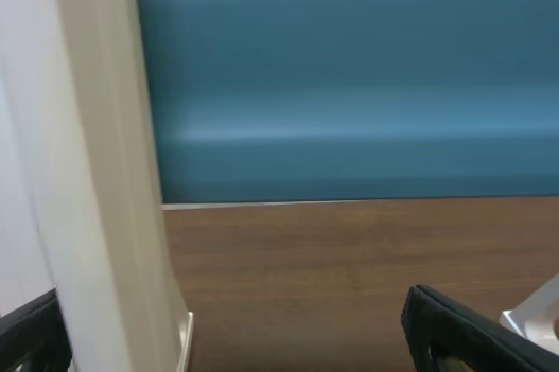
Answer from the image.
Is 200 millimetres more than the distance from the fingertips to the white leg at x=555, y=299? Reply YES or NO. Answer: NO
